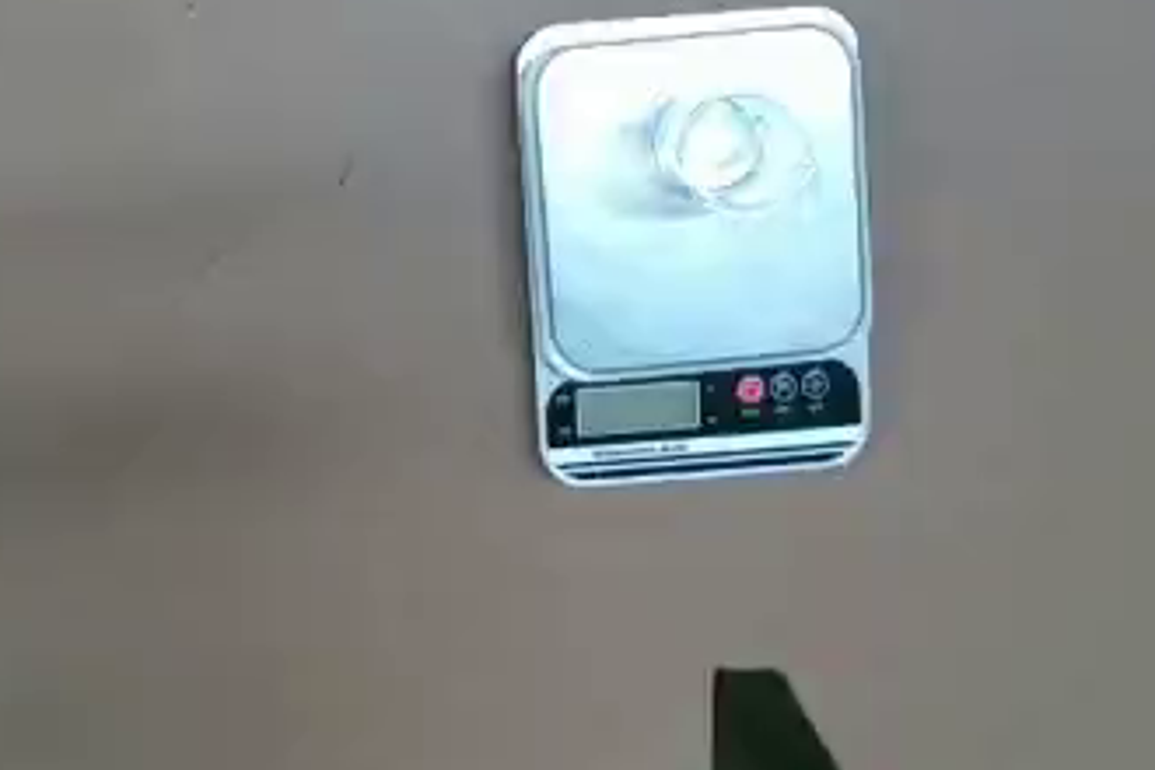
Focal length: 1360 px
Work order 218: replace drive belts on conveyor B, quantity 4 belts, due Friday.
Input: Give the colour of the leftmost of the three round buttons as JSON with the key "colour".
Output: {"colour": "red"}
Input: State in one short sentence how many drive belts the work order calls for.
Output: The work order calls for 4 belts.
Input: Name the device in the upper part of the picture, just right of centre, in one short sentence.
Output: It is a digital scale.
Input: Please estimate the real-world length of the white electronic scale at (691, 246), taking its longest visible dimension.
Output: 206 millimeters
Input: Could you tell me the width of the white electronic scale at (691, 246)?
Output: 147 millimeters
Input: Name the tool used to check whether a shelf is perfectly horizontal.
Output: A spirit level
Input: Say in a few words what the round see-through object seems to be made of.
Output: Clear glass or plastic
